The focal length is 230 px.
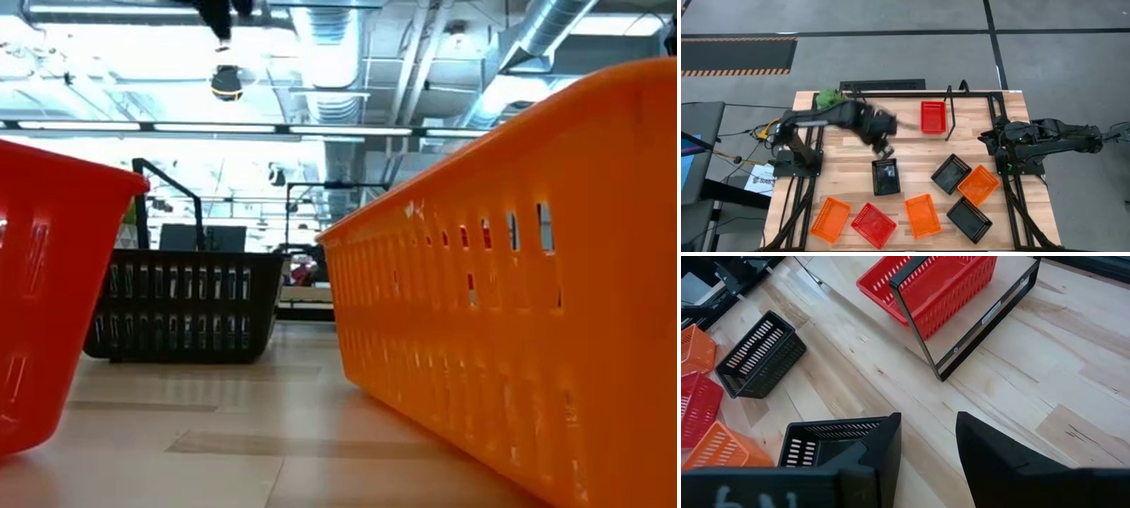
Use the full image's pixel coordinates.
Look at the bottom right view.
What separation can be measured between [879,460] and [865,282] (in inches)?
11.42

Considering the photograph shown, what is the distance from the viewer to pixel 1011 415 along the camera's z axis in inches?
10.95

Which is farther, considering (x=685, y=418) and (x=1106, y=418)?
(x=685, y=418)

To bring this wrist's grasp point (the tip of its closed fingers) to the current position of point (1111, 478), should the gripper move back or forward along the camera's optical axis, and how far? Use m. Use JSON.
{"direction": "back", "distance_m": 0.075}

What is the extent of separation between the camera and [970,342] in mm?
313

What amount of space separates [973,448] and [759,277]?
791mm

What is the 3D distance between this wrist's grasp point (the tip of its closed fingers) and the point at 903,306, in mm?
114

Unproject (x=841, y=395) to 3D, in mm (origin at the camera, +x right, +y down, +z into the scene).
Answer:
(-111, 19, 377)

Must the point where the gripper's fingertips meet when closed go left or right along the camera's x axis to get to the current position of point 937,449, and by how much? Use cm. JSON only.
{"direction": "right", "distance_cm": 2.7}

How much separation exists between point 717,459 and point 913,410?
353 millimetres

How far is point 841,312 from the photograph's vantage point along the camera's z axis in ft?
1.531

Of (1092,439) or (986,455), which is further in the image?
(1092,439)

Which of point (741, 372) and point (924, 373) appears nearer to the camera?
point (924, 373)

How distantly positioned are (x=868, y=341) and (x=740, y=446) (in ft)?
0.838

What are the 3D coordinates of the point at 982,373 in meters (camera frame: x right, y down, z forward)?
(0.101, -0.015, 0.312)

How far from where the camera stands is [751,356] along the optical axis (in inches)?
17.10

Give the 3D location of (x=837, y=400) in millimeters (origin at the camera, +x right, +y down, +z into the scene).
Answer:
(-117, 27, 376)

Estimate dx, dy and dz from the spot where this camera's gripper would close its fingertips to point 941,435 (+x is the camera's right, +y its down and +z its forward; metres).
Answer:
(0.032, 0.048, 0.186)

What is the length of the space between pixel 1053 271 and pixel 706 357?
0.735 metres

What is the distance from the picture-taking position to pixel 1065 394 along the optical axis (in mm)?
267

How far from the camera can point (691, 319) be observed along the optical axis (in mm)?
646

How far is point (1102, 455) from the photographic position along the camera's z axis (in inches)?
9.19

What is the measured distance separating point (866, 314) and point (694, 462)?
0.367m

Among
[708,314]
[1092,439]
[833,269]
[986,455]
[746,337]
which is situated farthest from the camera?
[708,314]

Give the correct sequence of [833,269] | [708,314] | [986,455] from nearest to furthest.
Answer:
[986,455] → [833,269] → [708,314]

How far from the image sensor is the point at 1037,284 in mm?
341

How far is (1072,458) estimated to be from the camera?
24.0 cm
